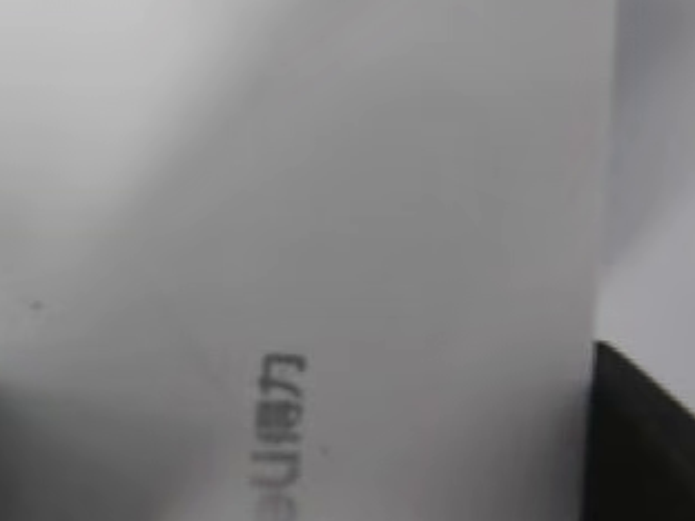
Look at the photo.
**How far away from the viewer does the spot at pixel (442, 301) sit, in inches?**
approx. 4.1 inches

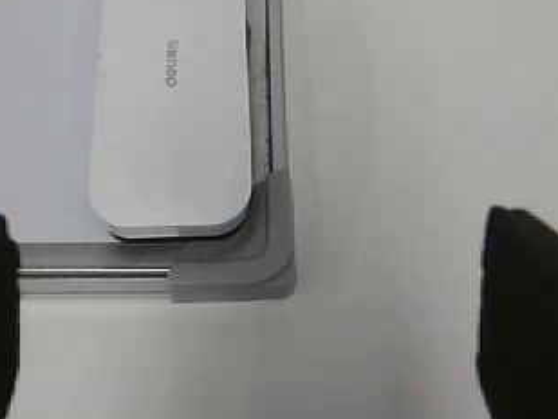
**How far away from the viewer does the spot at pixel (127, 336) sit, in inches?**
approx. 12.9 inches

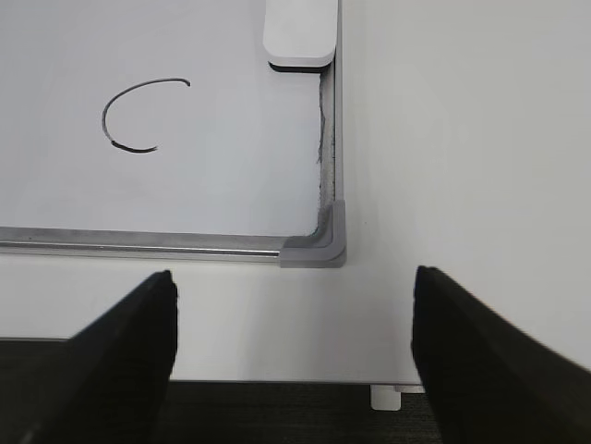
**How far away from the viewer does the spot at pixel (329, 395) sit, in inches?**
approx. 35.9 inches

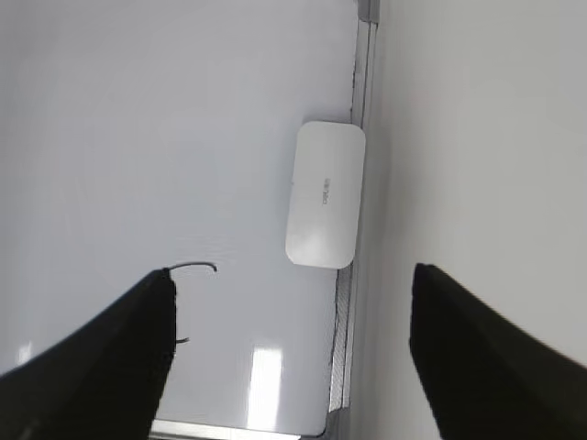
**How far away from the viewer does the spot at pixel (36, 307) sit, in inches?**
approx. 16.6 inches

